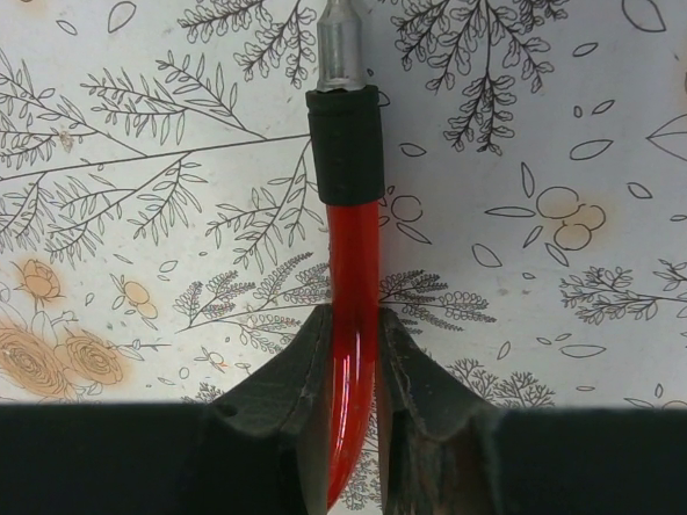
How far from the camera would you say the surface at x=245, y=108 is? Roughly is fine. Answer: The camera sees the surface at x=245, y=108 at a depth of 13cm.
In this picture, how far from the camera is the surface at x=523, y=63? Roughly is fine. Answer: From the lens, the surface at x=523, y=63 is about 10cm away.
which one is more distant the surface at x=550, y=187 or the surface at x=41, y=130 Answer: Looking at the surface at x=550, y=187 and the surface at x=41, y=130, the one further back is the surface at x=41, y=130.
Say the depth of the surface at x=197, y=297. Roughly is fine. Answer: From the viewpoint of this photo, the surface at x=197, y=297 is 17cm away.
